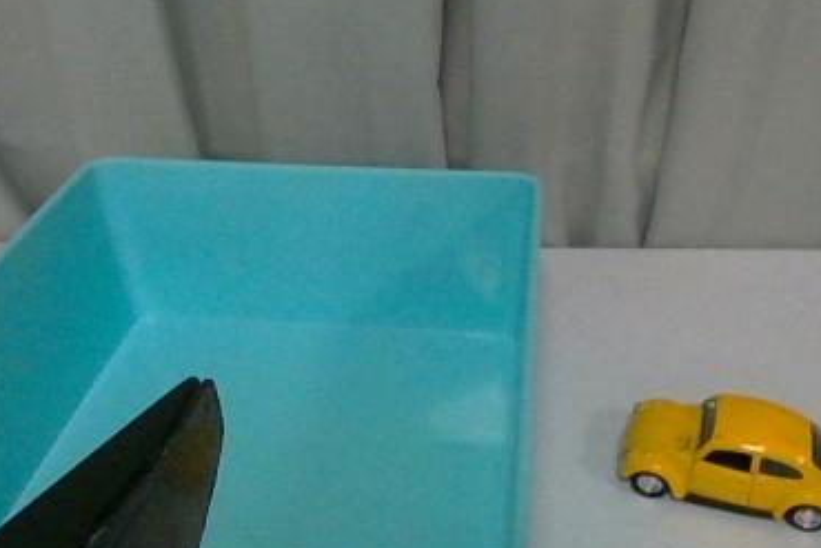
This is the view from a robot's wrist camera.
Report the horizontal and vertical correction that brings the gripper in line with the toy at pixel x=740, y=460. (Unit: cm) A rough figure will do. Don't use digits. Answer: ten centimetres to the right and twenty-two centimetres down
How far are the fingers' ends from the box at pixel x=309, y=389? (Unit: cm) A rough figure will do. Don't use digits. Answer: thirty-eight centimetres
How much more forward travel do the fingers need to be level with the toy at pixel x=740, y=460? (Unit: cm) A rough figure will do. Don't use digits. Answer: twenty centimetres
